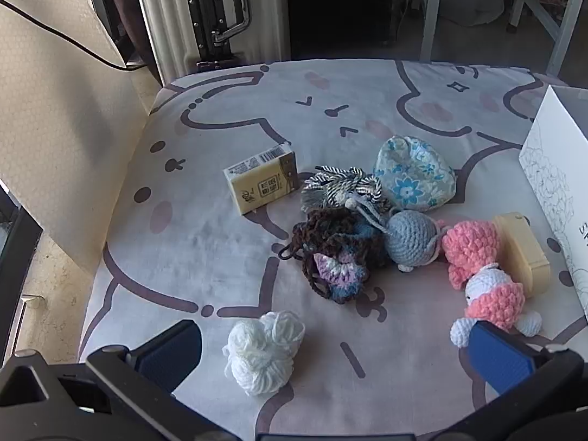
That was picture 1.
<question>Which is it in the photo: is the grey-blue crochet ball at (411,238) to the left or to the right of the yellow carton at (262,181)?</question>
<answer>Right</answer>
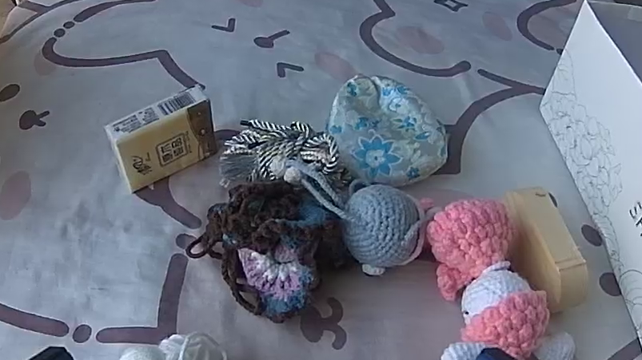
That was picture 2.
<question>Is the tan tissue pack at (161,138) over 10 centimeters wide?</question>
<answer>No</answer>
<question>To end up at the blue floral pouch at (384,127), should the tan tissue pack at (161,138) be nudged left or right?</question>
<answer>Right</answer>
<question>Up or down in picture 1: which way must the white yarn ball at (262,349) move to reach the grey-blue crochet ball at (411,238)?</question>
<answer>Up</answer>
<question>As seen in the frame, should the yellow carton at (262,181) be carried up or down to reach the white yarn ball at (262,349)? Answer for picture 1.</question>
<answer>Down</answer>
